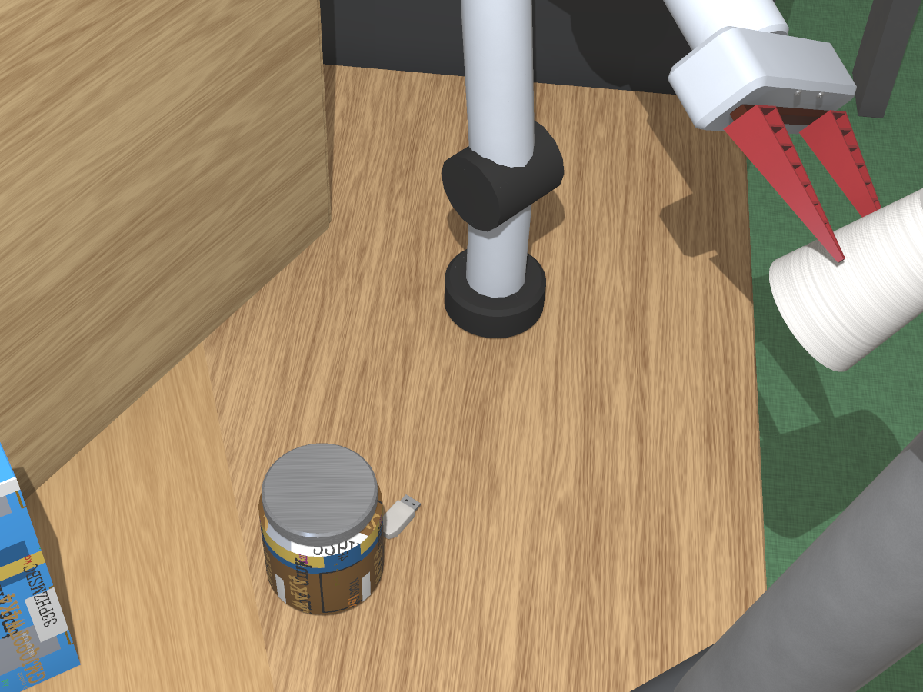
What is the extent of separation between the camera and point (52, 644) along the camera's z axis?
0.97 metres

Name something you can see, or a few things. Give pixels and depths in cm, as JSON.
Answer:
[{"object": "plug", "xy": [399, 517], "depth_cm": 108.5}]

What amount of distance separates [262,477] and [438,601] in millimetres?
175

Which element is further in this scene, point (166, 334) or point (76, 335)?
point (166, 334)

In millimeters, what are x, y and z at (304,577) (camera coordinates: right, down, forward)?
(-109, 160, 997)

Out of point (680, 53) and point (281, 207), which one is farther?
point (680, 53)

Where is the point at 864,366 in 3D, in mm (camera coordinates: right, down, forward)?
(617, 31, 2202)

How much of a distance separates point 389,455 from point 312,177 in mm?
262

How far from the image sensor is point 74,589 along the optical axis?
3.432 feet

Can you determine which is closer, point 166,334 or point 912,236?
point 912,236

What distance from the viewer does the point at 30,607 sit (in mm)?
930

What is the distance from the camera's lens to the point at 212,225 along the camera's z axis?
113.9 centimetres

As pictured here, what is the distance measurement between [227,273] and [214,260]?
2.7 centimetres

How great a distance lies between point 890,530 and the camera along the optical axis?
522 mm

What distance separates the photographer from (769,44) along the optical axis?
2.863 ft

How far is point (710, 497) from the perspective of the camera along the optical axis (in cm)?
111.8

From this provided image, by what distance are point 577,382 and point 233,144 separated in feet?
1.11

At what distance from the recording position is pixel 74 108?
3.079 feet
